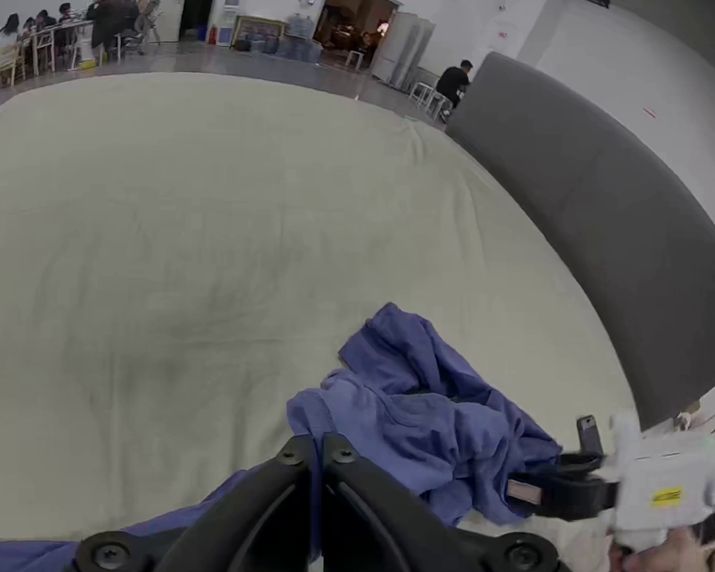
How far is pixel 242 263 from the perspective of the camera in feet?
1.026

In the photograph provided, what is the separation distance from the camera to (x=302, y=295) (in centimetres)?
31.6

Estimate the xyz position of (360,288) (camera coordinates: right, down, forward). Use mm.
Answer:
(4, 2, 358)

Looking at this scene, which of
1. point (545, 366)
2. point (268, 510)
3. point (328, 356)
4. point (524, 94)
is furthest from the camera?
point (524, 94)

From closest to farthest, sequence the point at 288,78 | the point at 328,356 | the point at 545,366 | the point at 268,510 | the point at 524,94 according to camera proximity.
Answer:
1. the point at 268,510
2. the point at 328,356
3. the point at 545,366
4. the point at 524,94
5. the point at 288,78

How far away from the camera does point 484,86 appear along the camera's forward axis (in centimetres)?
104.1

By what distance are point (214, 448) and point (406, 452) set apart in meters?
0.148

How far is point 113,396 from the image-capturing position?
0.561 feet

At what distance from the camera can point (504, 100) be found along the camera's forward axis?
3.177ft

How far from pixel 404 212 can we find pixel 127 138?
55.5cm

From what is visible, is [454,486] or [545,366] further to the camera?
[545,366]

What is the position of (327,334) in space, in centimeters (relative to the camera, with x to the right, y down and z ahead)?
(-3.1, 5.0, 29.8)

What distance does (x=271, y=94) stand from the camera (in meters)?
0.764

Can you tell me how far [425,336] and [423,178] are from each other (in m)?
0.492

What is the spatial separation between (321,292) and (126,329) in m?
0.213

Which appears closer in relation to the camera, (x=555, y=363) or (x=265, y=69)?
(x=555, y=363)

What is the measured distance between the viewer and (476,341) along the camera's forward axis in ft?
1.254

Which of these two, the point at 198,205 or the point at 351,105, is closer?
the point at 198,205

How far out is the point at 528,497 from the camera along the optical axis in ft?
0.701

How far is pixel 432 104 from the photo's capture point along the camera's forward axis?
4944 millimetres

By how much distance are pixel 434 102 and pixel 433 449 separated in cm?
619.9

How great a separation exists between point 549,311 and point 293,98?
910 mm

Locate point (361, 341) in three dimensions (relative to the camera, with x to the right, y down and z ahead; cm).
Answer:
(0.5, 5.8, 29.9)
